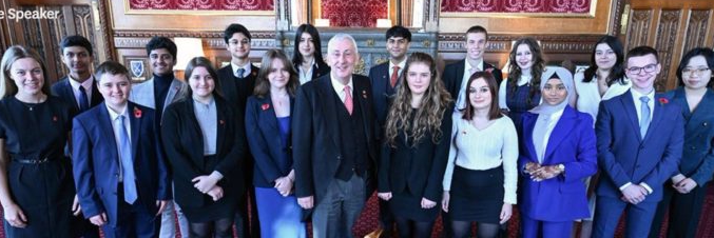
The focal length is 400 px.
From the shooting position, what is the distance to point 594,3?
187 inches

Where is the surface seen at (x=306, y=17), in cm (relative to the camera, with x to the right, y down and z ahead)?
(-64, -129, 507)

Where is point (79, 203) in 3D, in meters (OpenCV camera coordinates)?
(-1.44, 0.44, 2.10)

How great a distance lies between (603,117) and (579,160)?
1.05ft

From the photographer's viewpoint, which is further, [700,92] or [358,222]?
[358,222]

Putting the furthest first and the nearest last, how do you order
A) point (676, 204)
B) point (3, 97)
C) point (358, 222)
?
1. point (358, 222)
2. point (676, 204)
3. point (3, 97)

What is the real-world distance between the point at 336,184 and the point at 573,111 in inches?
51.2

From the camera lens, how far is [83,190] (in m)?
2.04

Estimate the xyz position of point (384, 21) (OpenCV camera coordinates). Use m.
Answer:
(0.36, -1.28, 5.24)

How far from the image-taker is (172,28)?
496 cm

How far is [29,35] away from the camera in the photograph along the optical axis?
16.3ft

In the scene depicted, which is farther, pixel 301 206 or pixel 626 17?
pixel 626 17

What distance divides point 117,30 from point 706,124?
225 inches

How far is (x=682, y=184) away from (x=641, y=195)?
0.36 m

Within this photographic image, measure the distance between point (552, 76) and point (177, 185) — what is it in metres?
2.08

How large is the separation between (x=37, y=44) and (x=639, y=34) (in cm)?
742

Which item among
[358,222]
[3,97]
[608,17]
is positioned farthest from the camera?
[608,17]

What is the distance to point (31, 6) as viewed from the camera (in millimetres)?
4875

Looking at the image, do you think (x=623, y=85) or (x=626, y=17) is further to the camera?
(x=626, y=17)

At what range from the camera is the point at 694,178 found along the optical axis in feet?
7.50

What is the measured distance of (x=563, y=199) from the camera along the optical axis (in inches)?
83.2

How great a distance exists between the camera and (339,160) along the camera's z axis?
2069 millimetres

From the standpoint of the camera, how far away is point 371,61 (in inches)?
194
